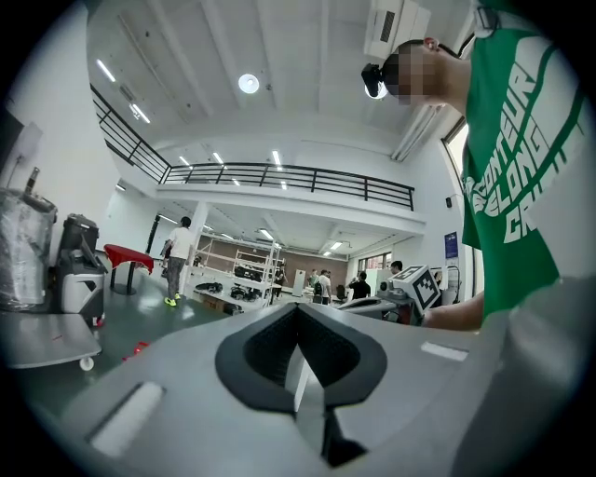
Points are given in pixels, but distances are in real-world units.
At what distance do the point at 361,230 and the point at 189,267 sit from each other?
4.540m

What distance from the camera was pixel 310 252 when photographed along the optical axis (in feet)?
23.208

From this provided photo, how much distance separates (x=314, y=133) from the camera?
3.650m

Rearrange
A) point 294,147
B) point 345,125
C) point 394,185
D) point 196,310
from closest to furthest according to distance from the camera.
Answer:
point 196,310 < point 394,185 < point 345,125 < point 294,147

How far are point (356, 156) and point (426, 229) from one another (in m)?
2.554

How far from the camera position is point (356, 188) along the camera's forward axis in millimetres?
3011

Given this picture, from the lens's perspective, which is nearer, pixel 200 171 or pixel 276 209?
pixel 276 209

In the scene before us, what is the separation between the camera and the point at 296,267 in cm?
719.7

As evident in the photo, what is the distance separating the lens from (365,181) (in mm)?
3045

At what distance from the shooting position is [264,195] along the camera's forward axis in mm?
2832

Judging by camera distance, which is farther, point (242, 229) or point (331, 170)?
point (242, 229)

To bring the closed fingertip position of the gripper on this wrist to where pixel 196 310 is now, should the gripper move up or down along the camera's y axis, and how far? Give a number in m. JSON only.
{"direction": "down", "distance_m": 1.382}

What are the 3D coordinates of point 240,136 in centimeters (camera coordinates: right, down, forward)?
(-186.0, -329.6, 392.1)

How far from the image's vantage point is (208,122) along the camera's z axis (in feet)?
13.017

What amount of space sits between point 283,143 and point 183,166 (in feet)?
11.641

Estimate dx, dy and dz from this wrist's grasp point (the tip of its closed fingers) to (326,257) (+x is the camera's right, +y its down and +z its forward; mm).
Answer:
(1494, 1056, 6959)

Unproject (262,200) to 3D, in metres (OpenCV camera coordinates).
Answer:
(-0.733, -0.741, 2.872)

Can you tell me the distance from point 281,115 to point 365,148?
2855 millimetres

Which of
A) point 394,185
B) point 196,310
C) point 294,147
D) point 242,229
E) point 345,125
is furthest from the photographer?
point 242,229

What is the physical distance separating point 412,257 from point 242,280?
3877mm

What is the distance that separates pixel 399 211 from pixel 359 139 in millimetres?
2532

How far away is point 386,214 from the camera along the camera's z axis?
8.593 feet

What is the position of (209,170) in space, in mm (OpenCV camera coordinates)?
(-2621, -1962, 3642)

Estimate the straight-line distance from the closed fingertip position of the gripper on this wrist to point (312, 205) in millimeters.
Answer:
2765

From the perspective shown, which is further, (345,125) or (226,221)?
(226,221)

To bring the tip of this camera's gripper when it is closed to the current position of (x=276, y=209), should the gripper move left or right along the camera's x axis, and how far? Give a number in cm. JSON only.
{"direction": "left", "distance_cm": 43.2}

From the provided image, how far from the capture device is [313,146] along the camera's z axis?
3.610 meters
